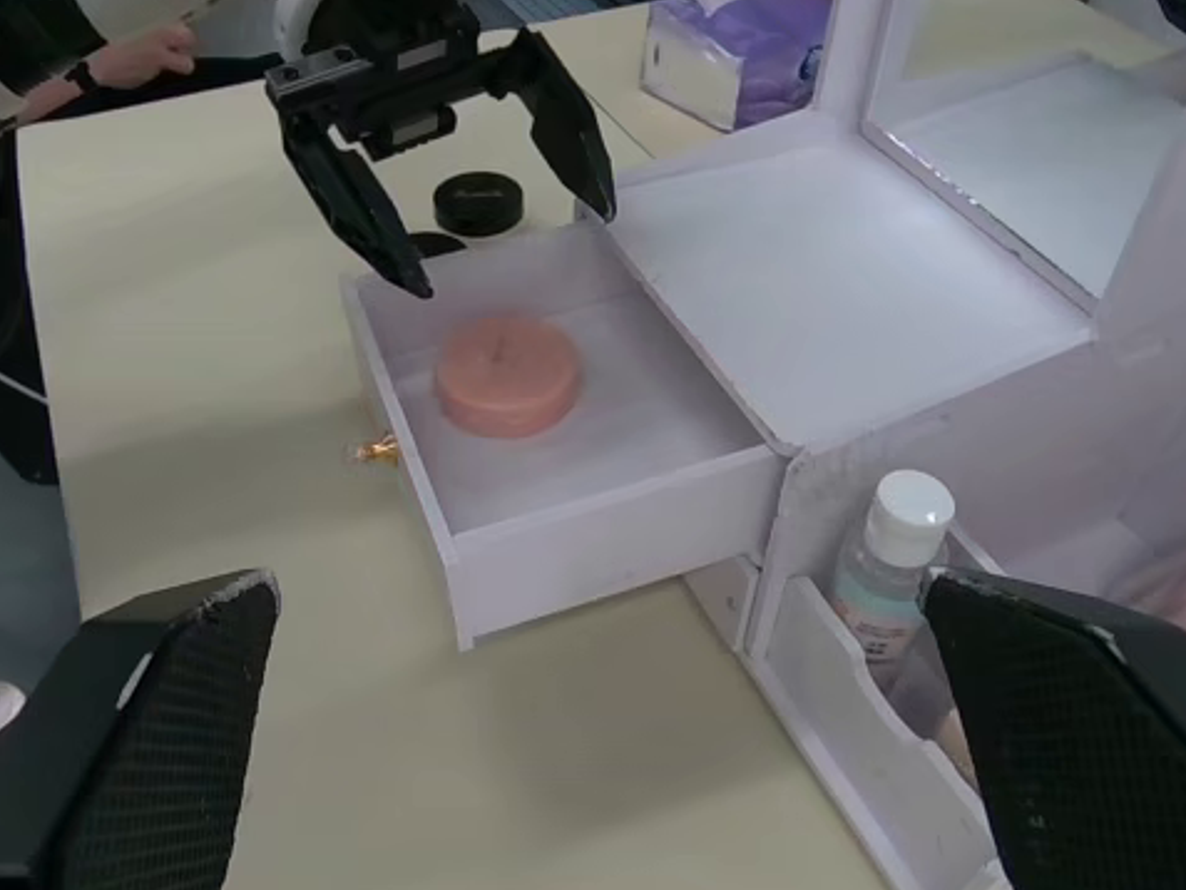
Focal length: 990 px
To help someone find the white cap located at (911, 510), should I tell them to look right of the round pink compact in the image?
yes
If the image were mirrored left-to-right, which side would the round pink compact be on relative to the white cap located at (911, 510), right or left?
right
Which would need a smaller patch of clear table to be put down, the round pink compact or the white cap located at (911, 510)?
the white cap
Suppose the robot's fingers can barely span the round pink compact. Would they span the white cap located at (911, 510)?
yes
